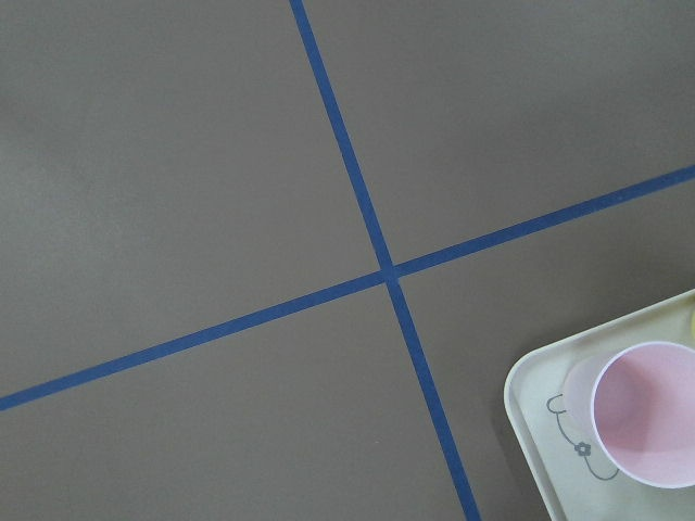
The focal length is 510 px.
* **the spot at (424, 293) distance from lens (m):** 0.376
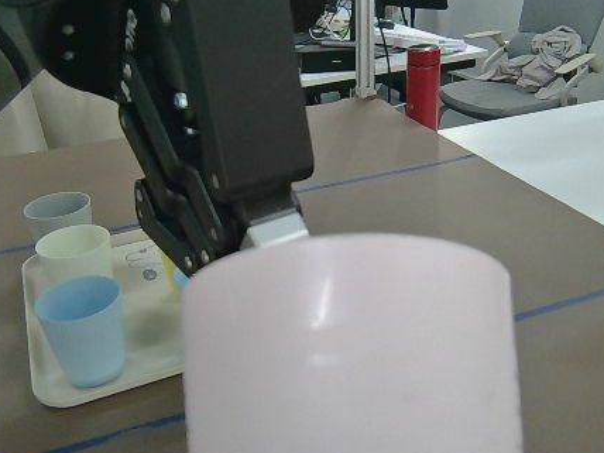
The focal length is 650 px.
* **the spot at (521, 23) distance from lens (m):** 3.009
